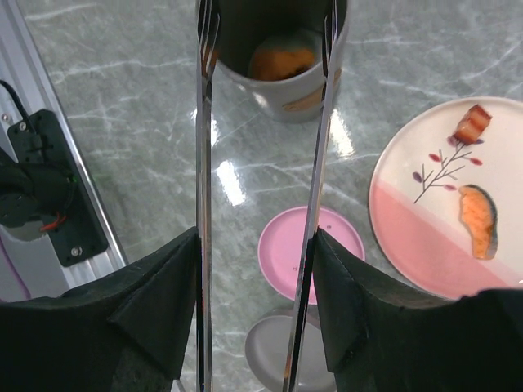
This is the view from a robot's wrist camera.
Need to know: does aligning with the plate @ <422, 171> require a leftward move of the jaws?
No.
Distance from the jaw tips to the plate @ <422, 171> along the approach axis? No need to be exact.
Roughly 155 mm.
